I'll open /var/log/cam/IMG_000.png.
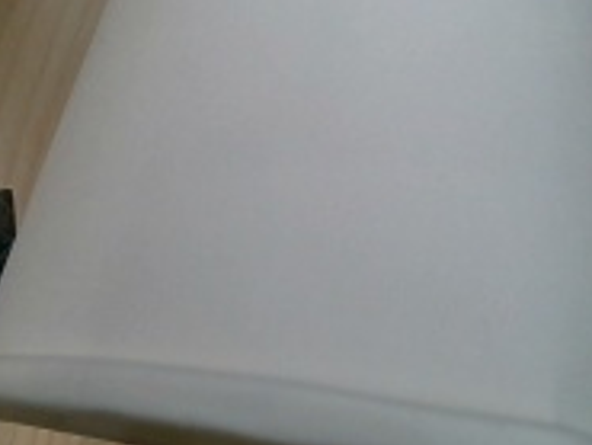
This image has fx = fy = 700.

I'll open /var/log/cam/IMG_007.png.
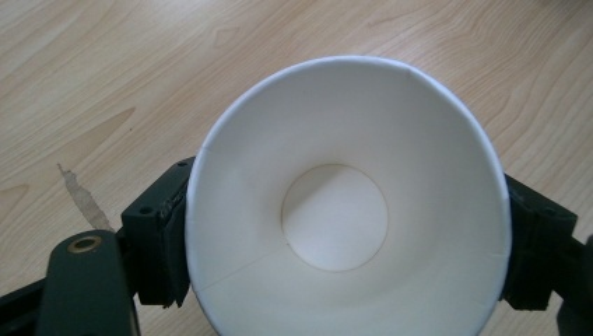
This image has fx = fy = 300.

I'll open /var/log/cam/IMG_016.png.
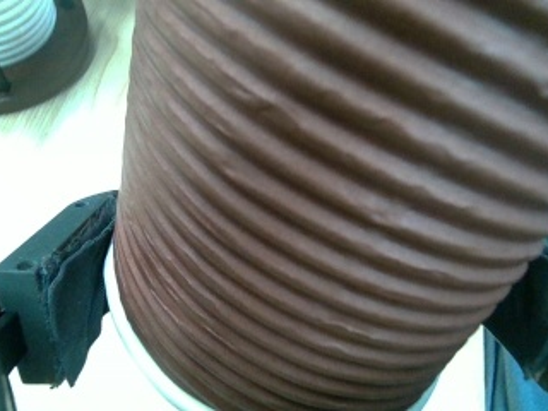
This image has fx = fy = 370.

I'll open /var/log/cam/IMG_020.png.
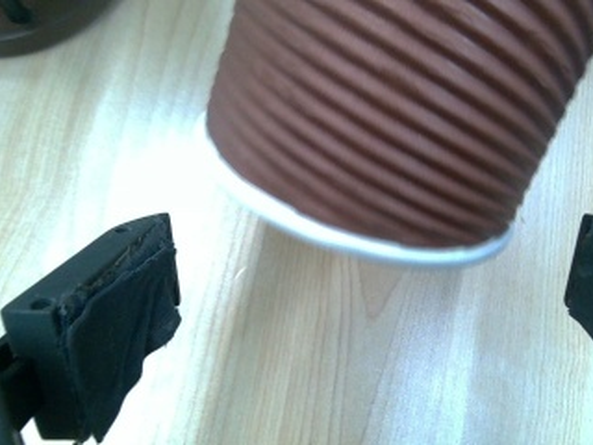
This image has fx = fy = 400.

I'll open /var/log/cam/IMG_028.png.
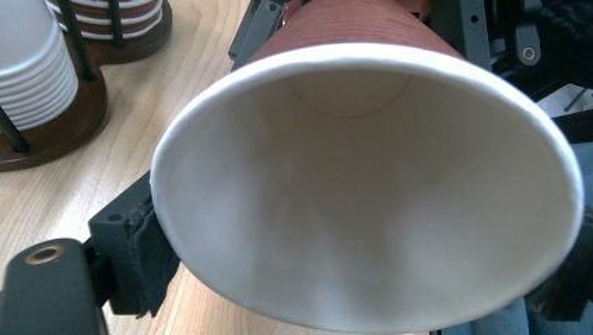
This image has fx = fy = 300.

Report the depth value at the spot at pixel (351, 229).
Around 10.2 centimetres.
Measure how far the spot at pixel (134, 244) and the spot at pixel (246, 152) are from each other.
Estimated: 4.3 centimetres.
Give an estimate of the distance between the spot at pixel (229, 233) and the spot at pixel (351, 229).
4.0 centimetres or so.
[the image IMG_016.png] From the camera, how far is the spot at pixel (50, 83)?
Somewhere near 18.7 centimetres.
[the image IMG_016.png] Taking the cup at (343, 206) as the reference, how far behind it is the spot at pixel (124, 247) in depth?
It's 2.3 centimetres deeper.
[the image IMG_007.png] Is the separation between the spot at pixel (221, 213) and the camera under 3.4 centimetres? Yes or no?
No
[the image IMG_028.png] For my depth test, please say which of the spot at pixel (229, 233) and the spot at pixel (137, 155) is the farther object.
The spot at pixel (137, 155) is further.
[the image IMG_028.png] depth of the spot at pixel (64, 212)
Around 17.7 centimetres.
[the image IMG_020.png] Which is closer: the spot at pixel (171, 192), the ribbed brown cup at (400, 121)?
The ribbed brown cup at (400, 121) is the nearer one.
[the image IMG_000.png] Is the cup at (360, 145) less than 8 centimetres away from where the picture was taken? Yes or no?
Yes
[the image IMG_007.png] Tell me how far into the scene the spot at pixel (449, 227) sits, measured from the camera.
Roughly 8.3 centimetres from the viewpoint.
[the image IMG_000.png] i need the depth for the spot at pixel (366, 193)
Roughly 6.2 centimetres from the viewpoint.
